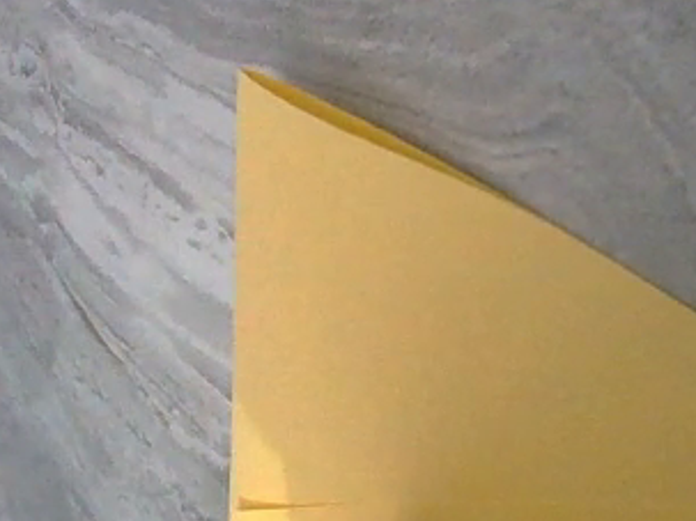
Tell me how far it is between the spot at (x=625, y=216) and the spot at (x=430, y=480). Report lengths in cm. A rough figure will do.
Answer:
4 centimetres
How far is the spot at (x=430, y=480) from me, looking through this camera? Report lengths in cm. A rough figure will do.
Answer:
9 centimetres
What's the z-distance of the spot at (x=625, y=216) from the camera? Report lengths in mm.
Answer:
61 millimetres
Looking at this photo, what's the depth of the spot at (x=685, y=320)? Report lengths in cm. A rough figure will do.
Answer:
6 centimetres
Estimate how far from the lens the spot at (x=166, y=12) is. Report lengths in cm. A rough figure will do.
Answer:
11 centimetres
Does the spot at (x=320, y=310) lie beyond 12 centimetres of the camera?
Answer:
no
